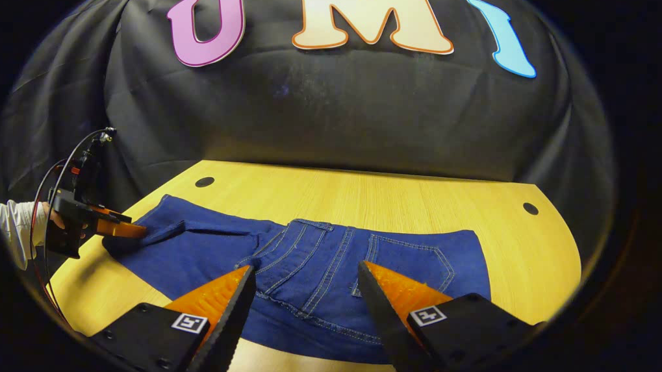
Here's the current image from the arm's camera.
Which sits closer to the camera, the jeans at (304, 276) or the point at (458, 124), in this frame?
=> the jeans at (304, 276)
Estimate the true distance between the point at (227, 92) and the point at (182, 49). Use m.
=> 0.260 metres
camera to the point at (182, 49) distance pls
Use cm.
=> 37.3 centimetres
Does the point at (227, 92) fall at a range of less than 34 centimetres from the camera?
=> no
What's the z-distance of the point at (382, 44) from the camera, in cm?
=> 34.5 centimetres
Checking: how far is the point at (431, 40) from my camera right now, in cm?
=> 31.5 centimetres
